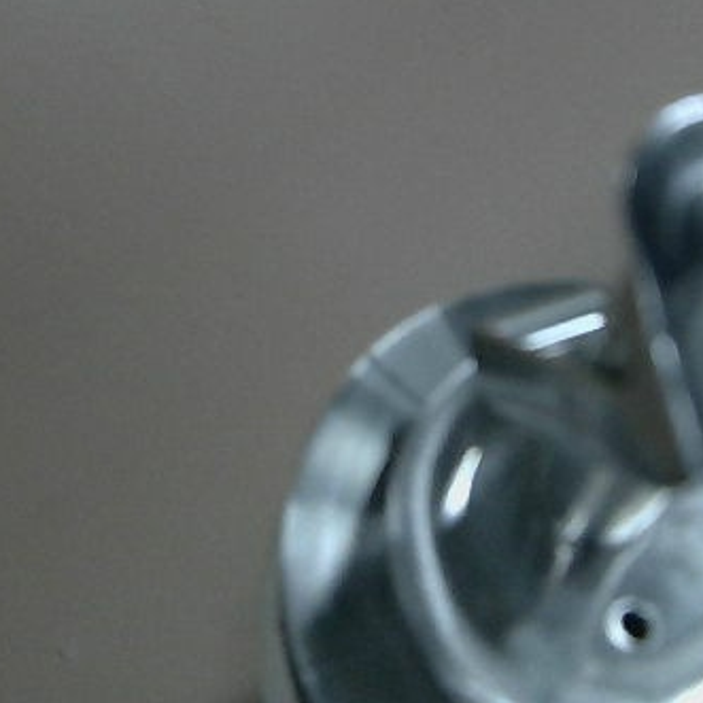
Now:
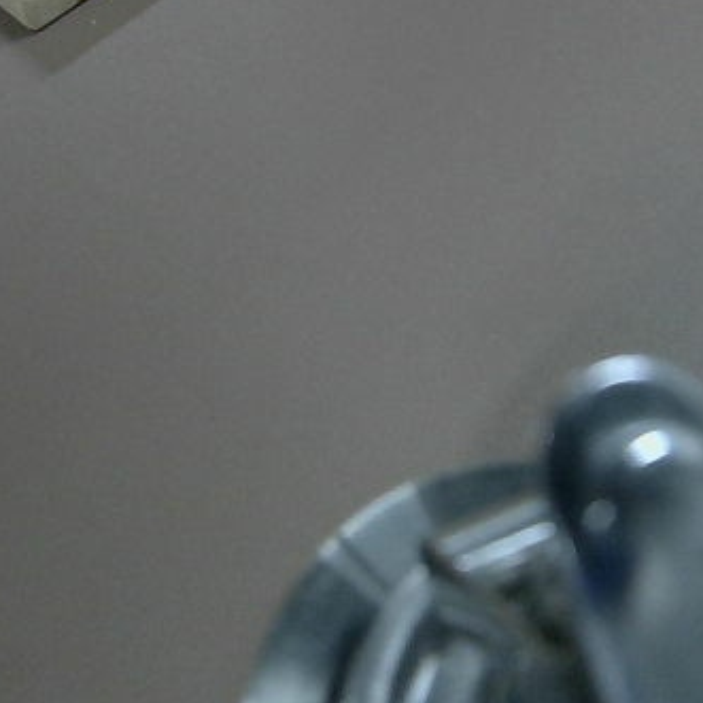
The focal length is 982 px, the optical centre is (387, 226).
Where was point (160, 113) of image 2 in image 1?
[195, 13]
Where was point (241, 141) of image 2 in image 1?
[272, 41]
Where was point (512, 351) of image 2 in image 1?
[531, 244]
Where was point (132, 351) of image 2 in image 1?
[164, 232]
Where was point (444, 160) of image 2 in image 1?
[471, 64]
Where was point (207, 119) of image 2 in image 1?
[240, 20]
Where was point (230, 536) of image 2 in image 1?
[254, 402]
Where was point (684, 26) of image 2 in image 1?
out of view
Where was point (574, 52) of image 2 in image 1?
out of view
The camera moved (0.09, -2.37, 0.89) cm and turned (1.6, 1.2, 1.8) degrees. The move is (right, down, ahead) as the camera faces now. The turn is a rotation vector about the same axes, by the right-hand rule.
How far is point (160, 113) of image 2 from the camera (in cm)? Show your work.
In image 1: (195, 13)
Lens distortion: small
Corrected for the turn = (195, 13) rotated by (-1.6, -1.2, -1.8) degrees = (169, 47)
Disparity in y = 47 - 113 = -66 px
Pixels from centre = 47 - 226 = -179 px
Depth = (focal length · move down - pixels from centre · move ahead) / disparity = (982 · (-2.37) - (-179) · 0.89) / (-66) = (-2327.34 - (-159.31)) / (-66) = -2168.03 / (-66) = 32.8 cm
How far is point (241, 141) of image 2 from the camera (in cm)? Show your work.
In image 1: (272, 41)
Lens distortion: small
Corrected for the turn = (272, 41) rotated by (-1.6, -1.2, -1.8) degrees = (246, 73)
Disparity in y = 73 - 141 = -68 px
Pixels from centre = 73 - 226 = -153 px
Depth = (focal length · move down - pixels from centre · move ahead) / disparity = (982 · (-2.37) - (-153) · 0.89) / (-68) = (-2327.34 - (-136.17)) / (-68) = -2191.17 / (-68) = 32.2 cm
